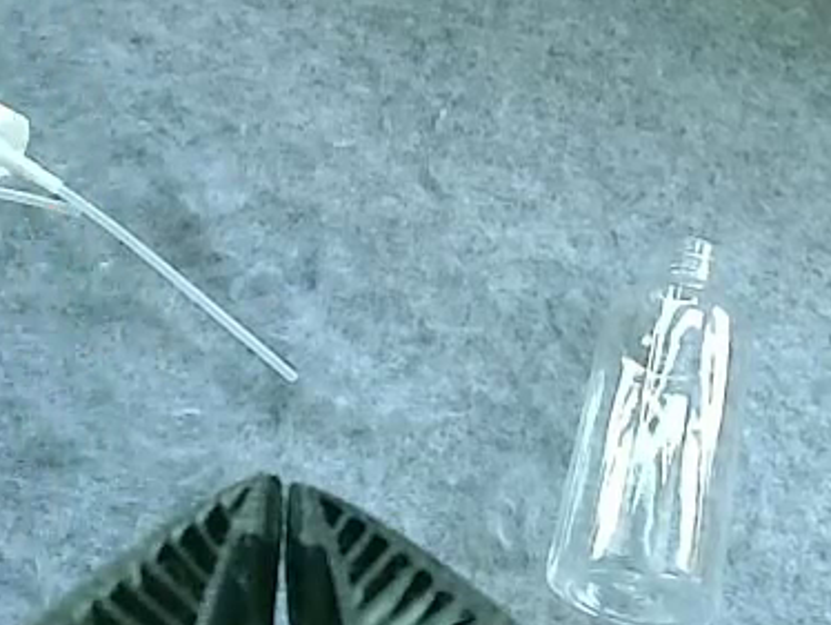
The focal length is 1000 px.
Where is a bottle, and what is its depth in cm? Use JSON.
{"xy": [641, 532], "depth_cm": 27.6}
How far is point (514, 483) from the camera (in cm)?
27.4
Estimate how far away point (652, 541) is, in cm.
27.6
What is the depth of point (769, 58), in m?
0.382
